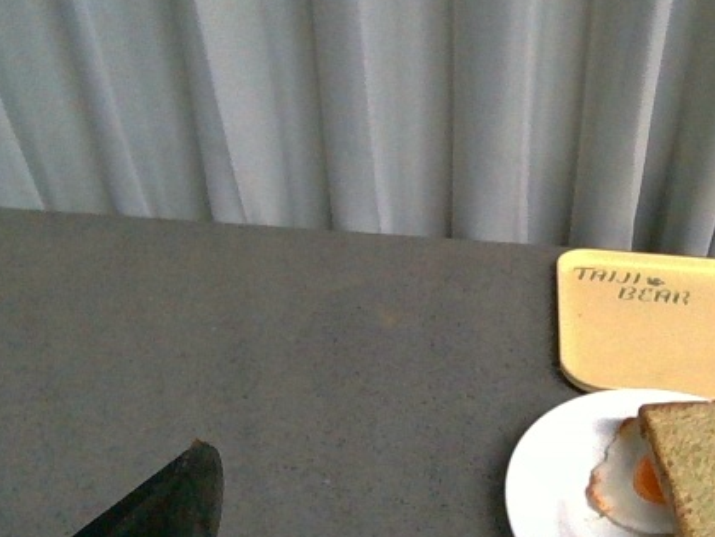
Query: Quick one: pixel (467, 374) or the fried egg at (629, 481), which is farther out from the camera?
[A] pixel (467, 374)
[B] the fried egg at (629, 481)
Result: A
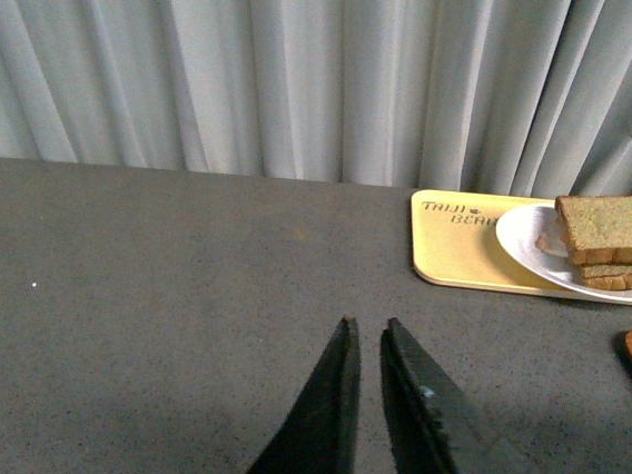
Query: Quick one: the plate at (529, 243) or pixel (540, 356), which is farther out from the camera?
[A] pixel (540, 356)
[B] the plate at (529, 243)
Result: B
